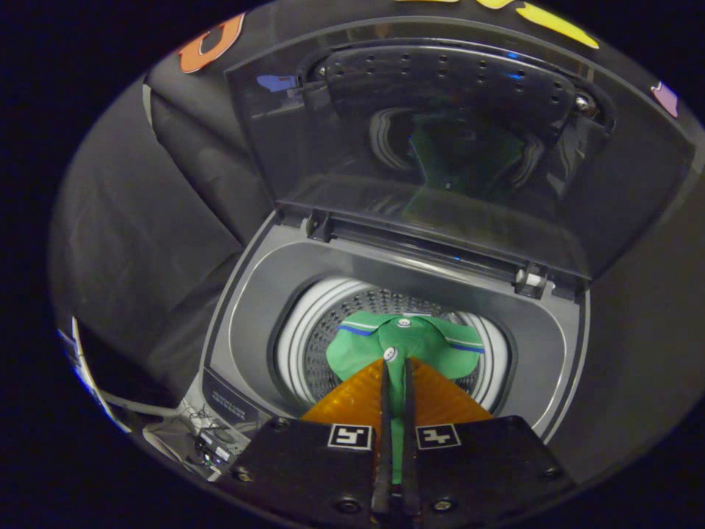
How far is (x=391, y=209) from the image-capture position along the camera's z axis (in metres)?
0.206

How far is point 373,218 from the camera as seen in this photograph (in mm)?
221

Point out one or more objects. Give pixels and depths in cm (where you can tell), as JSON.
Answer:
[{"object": "raised dark translucent lid", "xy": [454, 148], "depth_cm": 13.1}, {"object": "green shirt", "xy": [412, 345]}, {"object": "grey top-loading washing machine", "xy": [247, 308], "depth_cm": 21.9}]

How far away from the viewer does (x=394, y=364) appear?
0.428 feet

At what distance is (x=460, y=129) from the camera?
0.382 feet

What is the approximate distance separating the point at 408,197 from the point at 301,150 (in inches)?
4.21

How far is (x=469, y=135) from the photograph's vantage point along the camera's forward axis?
117 mm

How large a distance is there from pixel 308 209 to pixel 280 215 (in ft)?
0.143

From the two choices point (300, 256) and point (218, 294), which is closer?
point (300, 256)

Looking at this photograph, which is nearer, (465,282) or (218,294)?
(465,282)

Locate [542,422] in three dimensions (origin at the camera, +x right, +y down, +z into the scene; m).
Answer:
(0.160, 0.171, 0.110)

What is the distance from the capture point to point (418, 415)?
75mm

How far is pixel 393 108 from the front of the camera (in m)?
0.121

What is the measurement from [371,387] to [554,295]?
207 millimetres

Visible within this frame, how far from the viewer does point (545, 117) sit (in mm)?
74

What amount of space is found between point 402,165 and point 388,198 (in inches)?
1.59

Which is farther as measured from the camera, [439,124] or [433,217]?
[433,217]

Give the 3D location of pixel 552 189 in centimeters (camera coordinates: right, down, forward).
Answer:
(13.8, -6.4, 11.4)
